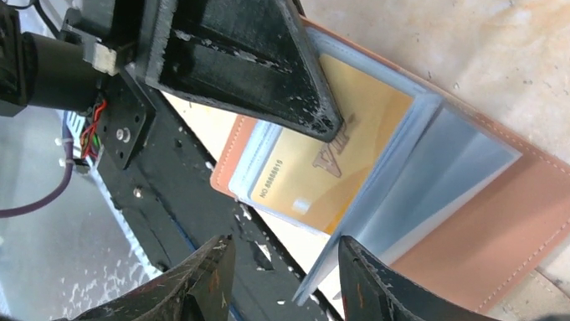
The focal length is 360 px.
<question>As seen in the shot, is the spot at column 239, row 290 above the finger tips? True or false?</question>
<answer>False</answer>
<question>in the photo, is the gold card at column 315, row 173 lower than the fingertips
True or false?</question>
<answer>False</answer>
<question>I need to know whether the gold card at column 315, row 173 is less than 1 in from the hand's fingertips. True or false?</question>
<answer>False</answer>
